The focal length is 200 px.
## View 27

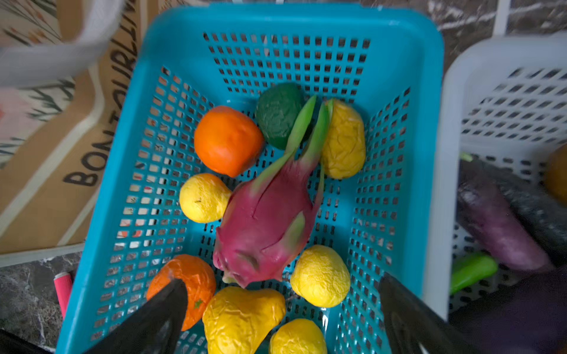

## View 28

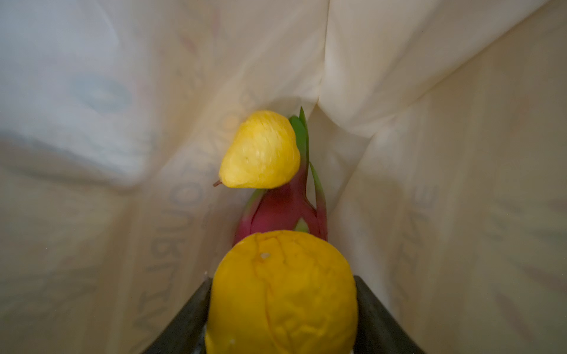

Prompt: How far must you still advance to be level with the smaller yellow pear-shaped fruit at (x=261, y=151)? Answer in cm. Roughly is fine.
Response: 6cm

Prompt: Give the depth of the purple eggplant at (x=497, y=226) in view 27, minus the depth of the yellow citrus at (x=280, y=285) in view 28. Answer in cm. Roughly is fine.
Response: 11cm

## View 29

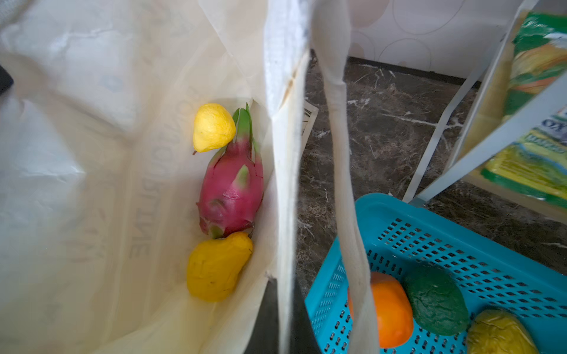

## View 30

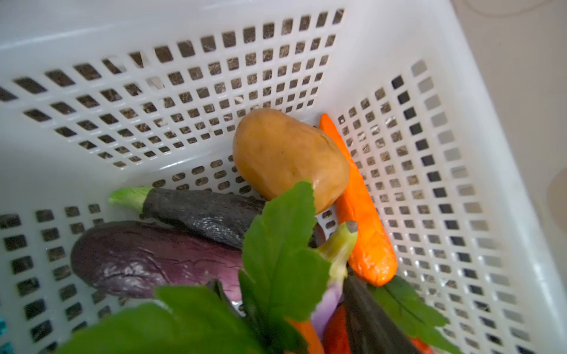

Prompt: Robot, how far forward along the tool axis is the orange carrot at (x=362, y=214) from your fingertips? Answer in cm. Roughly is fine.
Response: 6cm

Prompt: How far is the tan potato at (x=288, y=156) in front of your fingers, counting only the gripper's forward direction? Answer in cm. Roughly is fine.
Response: 6cm

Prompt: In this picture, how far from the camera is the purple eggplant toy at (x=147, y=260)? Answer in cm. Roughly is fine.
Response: 11cm

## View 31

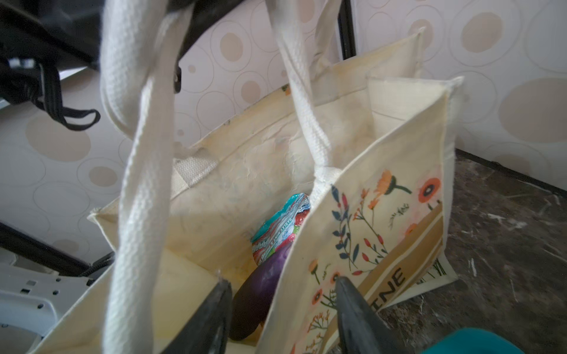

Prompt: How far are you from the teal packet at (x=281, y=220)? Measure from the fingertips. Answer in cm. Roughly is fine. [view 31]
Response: 20cm

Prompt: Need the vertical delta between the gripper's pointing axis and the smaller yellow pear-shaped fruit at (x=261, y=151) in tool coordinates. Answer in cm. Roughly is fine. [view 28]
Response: up 4cm

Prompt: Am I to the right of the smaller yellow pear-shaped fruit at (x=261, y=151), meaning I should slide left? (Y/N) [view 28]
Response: Y

